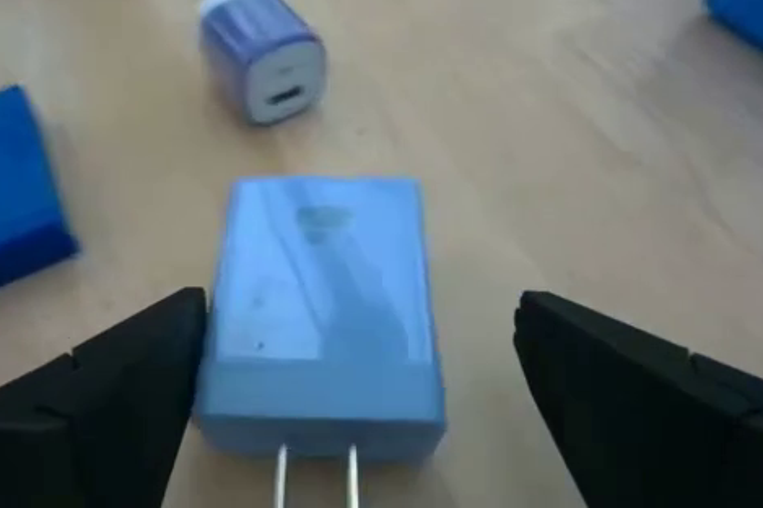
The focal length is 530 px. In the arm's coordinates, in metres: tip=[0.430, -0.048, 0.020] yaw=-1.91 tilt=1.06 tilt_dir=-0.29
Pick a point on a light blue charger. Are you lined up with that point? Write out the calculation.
Light blue charger: pixel (324, 313)
Going straight down, the gripper lands at: (357, 305)
Gap right in the image ~ -0.006 m
Gap up in the image ~ -0.006 m
Image right, in the arm's axes = (cos(yaw), sin(yaw)) = (cos(-1.91), sin(-1.91)) = (-0.333, -0.943)
Image up, in the arm's axes = (-sin(yaw), cos(yaw)) = (0.943, -0.333)
Move = gap right * image right + gap up * image up = -0.006 * (-0.333, -0.943) + (-0.006) * (0.943, -0.333) = (-0.004, 0.008) m
Goal = tip + move = (0.430, -0.048) + (-0.004, 0.008) = (0.426, -0.040) m
Length of the move = sqrt((-0.004)**2 + 0.008**2) = 0.009 m
Lined up (within 0.02 m)? 0.009 < 0.02, so yes
